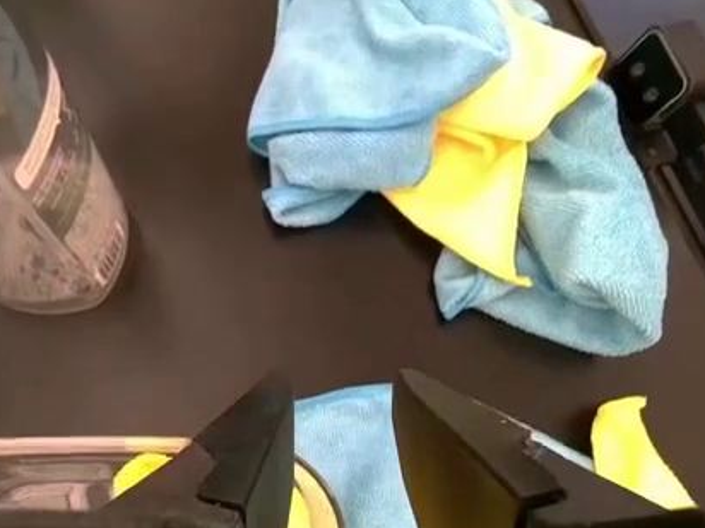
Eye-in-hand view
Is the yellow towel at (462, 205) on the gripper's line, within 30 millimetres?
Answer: no
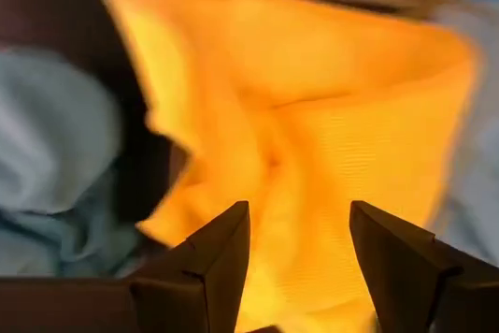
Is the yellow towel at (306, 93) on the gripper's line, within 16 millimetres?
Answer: no
